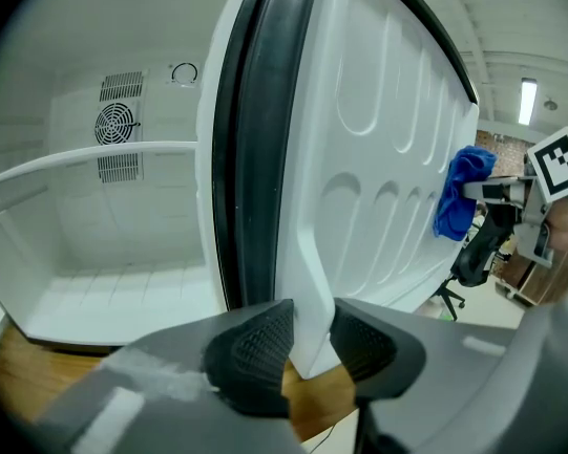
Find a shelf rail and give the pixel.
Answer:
(83, 152)

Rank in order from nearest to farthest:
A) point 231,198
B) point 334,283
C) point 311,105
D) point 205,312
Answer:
point 311,105 → point 231,198 → point 334,283 → point 205,312

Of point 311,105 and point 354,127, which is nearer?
point 311,105

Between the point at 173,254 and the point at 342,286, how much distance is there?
1.080 feet

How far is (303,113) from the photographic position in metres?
0.067

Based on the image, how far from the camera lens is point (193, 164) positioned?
0.274m

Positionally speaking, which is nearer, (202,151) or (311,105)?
(311,105)

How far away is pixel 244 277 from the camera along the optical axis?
0.107 metres

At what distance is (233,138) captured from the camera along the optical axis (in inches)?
2.80

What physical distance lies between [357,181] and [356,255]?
8.0cm

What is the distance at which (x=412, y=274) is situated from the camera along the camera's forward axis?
24.3 cm

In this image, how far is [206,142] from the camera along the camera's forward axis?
0.105m

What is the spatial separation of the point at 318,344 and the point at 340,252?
0.268 feet

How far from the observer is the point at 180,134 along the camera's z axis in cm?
23.9

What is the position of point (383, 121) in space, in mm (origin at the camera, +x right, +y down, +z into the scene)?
(78, -86, 96)

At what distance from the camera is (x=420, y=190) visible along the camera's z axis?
153 millimetres

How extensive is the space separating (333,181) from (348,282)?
0.124 metres

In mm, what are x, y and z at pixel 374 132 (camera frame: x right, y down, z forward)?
(68, -74, 98)
